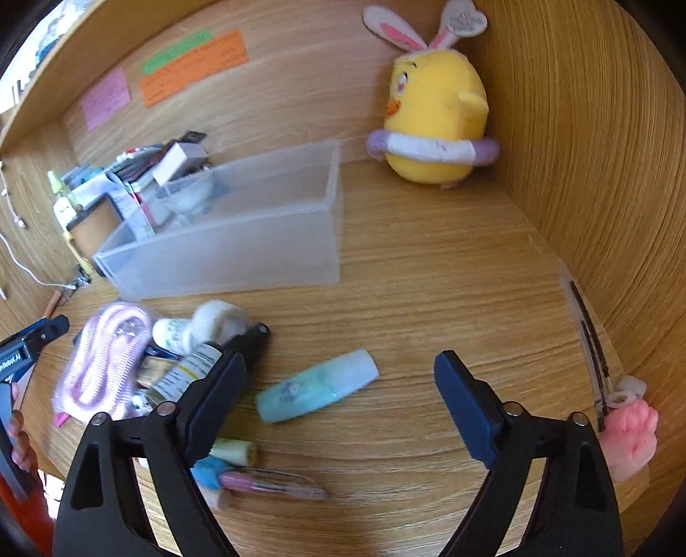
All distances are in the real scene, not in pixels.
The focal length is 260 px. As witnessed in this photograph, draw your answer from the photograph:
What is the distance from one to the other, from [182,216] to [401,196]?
310mm

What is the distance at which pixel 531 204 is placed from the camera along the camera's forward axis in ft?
0.714

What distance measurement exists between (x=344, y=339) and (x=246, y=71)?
1.329 feet

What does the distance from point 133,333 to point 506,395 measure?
0.266 m

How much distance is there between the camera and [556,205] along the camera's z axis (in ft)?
0.572

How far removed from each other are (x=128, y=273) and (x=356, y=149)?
0.366 meters

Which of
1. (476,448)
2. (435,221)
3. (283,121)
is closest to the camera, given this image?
(476,448)

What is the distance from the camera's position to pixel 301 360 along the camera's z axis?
0.167 metres

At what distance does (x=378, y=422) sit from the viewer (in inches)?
5.11

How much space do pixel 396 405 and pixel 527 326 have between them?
0.107 metres

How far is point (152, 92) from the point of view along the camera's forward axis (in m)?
0.282

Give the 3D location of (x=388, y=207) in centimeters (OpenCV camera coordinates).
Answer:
(5.6, -8.6, 28.2)

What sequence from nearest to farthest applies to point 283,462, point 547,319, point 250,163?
point 283,462, point 547,319, point 250,163

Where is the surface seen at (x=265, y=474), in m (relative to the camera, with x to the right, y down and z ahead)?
(-0.037, 0.096, 0.105)

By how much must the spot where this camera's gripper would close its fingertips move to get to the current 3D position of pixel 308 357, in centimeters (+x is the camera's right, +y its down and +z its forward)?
(-2.1, 1.1, 3.9)

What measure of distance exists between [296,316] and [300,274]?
0.033m

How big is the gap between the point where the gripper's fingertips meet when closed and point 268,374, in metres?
0.062

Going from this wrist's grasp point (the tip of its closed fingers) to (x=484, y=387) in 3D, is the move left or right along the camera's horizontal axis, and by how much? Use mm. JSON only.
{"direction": "right", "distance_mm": 50}

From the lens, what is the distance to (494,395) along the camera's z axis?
7.3 centimetres

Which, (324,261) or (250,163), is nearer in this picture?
(324,261)

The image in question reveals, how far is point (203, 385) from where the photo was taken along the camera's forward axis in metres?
0.079

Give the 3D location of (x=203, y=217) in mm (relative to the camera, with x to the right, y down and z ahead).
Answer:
(-196, -98, 342)

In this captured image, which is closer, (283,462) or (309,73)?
(283,462)

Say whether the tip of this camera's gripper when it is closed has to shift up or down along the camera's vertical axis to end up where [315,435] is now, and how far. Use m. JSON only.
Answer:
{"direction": "down", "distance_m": 0.048}

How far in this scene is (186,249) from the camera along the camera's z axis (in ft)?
0.605

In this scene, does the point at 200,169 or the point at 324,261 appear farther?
the point at 200,169

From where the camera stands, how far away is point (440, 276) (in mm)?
197
